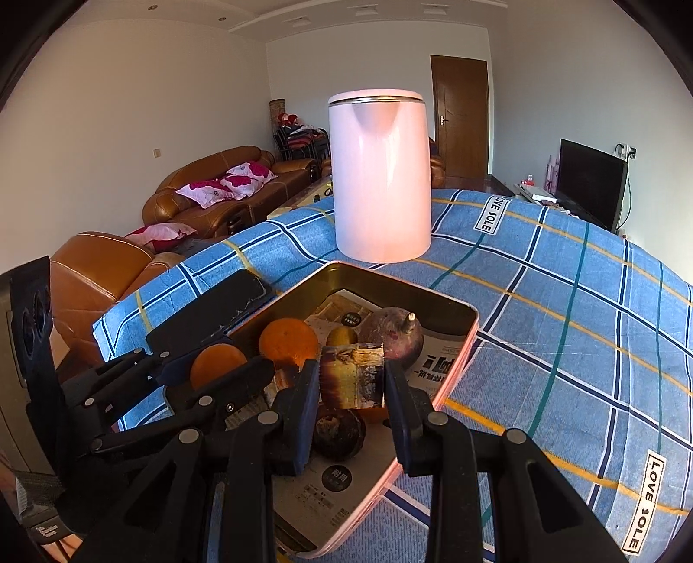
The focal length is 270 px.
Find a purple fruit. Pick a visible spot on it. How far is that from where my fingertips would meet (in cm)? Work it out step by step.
Where the fingertips would meet: at (351, 371), depth ≈ 12.9 cm
Purple fruit: at (393, 327), depth ≈ 18.0 cm
Ahead = object depth − fingertip depth = 18.0 − 12.9 = 5.1 cm
Right of the fingertips ≈ 2.9 cm
Down from the fingertips ≈ -1.6 cm
Total distance = √(ahead² + right² + down²) = √(5.1² + 2.9² + (-1.6)²) = 6.1 cm
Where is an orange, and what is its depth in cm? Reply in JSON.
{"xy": [220, 358], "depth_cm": 13.3}
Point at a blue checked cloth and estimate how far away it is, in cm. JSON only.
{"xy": [576, 299], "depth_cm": 23.7}
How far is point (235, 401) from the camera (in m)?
0.116
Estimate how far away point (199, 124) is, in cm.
216.1
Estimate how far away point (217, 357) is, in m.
0.133
